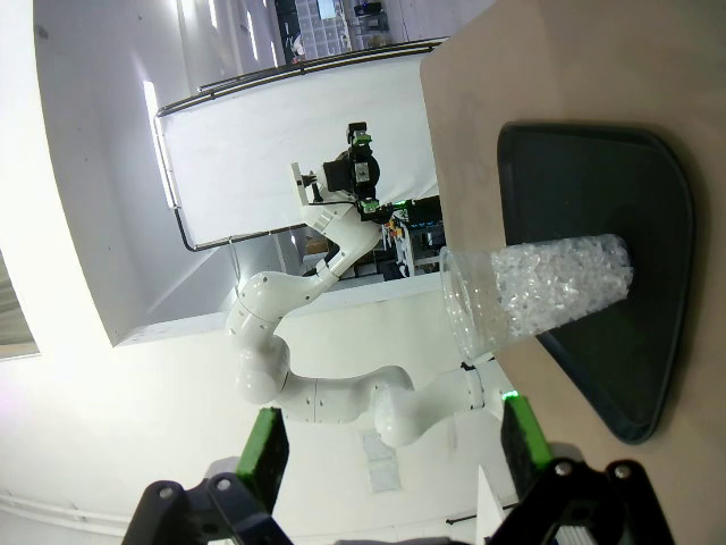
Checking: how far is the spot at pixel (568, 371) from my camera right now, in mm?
402
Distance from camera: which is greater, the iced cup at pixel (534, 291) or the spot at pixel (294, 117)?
spot at pixel (294, 117)
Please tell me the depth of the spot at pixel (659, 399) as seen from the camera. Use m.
0.240
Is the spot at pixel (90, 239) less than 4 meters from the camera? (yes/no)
yes
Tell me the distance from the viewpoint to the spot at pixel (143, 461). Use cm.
222.0
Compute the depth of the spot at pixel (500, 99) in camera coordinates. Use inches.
18.3
